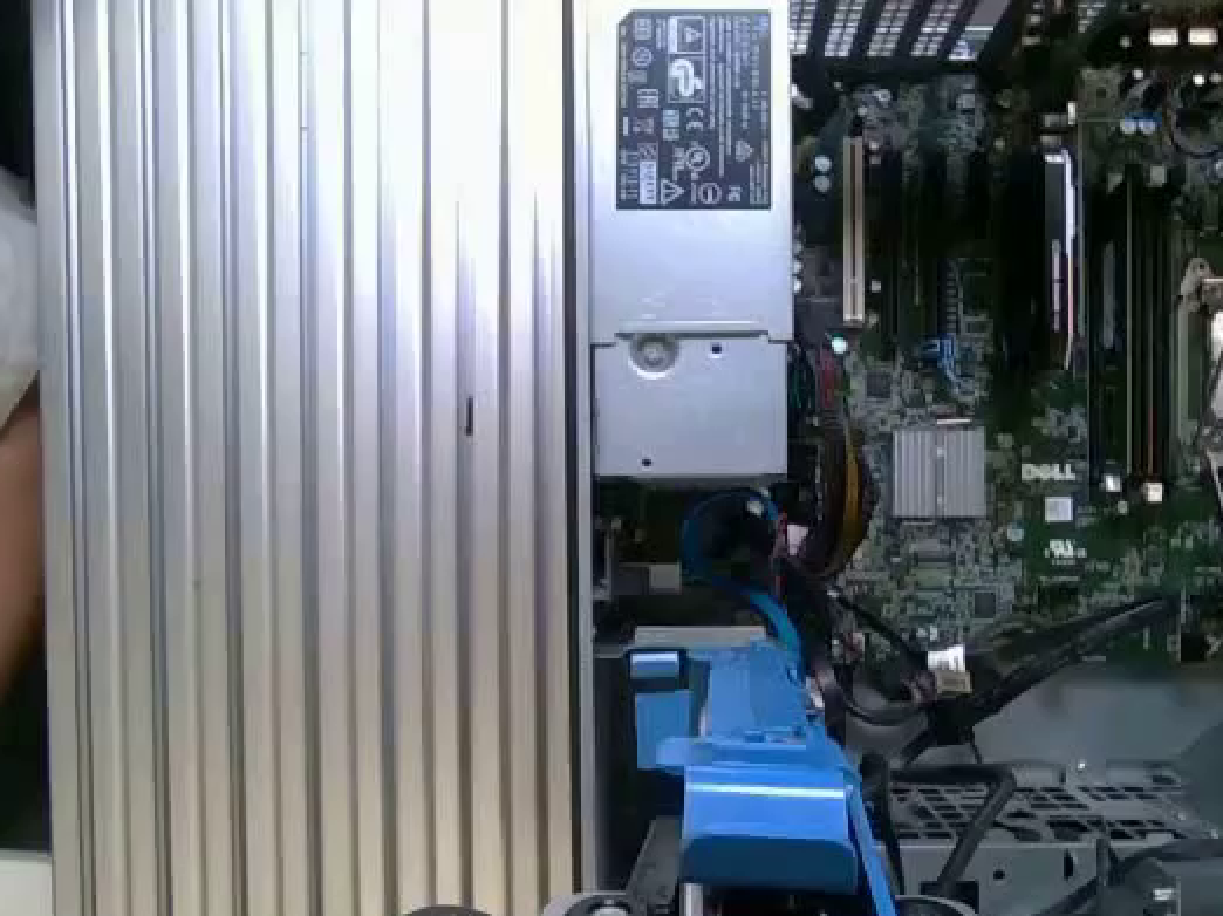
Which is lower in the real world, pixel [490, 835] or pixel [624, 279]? pixel [490, 835]
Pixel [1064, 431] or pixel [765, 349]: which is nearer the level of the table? pixel [1064, 431]
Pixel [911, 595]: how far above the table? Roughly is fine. ~0.02 metres
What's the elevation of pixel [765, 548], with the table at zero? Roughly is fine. ~0.10 metres
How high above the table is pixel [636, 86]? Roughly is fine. ~0.17 metres
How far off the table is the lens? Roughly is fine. ~0.46 metres
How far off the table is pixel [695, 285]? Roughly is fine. ~0.16 metres
